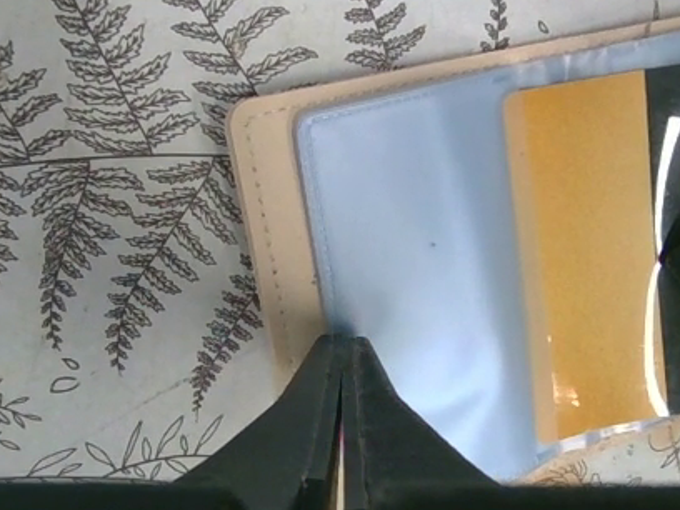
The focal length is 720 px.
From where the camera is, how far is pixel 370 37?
0.146 metres

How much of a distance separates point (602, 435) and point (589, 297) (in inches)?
1.46

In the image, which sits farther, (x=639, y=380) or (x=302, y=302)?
(x=639, y=380)

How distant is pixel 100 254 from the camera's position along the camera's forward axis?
0.445 feet

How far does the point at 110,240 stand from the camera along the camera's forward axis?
13.6 cm

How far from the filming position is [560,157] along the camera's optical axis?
0.160m

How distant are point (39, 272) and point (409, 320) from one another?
0.075 metres

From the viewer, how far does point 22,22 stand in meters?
0.125

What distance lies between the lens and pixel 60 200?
0.132 metres

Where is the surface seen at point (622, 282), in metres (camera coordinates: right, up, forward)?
(0.067, -0.007, 0.169)

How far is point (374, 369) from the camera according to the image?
121mm

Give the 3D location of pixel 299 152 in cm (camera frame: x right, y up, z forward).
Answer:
(-0.8, 2.0, 14.2)

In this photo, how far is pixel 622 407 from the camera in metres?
0.175

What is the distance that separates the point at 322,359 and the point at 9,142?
0.067m

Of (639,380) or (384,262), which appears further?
(639,380)

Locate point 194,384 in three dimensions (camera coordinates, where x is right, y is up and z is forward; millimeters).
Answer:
(-30, -26, 146)

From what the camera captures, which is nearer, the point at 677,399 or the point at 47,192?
the point at 47,192

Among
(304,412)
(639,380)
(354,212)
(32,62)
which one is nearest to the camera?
(304,412)

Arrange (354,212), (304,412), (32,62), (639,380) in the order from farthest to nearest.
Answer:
(639,380)
(354,212)
(32,62)
(304,412)

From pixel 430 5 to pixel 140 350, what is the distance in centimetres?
9.2

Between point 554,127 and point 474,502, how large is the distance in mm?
138

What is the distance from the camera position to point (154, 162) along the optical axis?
136mm

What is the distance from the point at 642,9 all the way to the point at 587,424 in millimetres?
100
